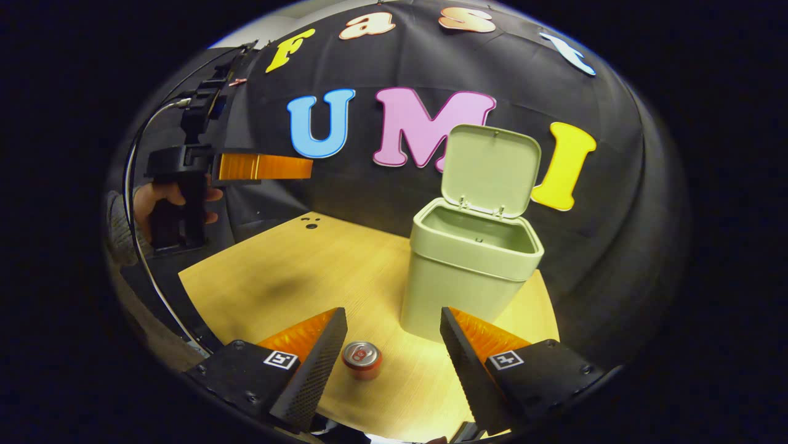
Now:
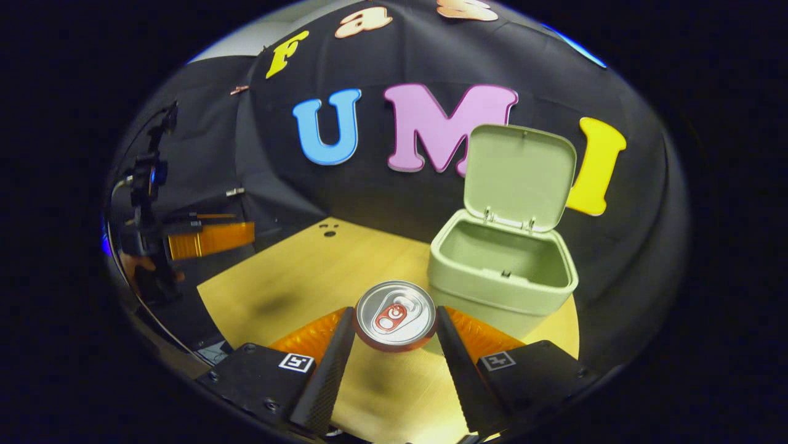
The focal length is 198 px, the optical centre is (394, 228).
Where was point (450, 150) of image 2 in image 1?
[431, 148]
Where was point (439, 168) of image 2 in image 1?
[420, 164]
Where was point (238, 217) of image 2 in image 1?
[220, 209]
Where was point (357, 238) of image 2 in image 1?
[338, 231]
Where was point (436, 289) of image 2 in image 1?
[417, 256]
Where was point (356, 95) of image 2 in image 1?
[350, 94]
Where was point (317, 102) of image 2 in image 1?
[313, 99]
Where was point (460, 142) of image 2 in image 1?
[440, 141]
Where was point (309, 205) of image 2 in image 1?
[293, 199]
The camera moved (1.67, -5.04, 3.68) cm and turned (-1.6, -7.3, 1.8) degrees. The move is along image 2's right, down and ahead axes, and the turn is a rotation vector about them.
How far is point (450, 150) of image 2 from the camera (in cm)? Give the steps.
In image 1: (431, 148)
Lens distortion: too large to triangulate
Depth by eye ≈ 47.2 cm
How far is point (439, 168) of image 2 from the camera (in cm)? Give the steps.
In image 1: (420, 164)
Lens distortion: too large to triangulate
Depth by eye ≈ 51.8 cm
